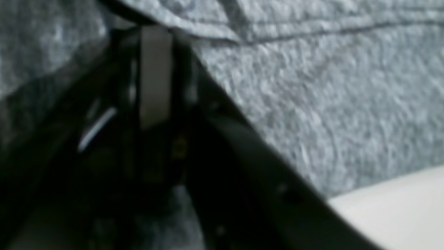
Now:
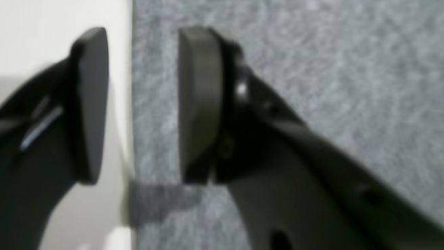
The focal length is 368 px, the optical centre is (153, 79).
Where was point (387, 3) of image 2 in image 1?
out of view
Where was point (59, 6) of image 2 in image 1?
out of view
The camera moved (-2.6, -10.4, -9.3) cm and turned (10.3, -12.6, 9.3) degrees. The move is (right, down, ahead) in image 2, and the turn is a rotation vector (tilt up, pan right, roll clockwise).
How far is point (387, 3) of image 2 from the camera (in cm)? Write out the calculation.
In image 1: out of view, so can't triangulate
Depth ≈ 26.3 cm
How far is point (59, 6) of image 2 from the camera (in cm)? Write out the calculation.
In image 1: out of view, so can't triangulate
Depth ≈ 26.3 cm
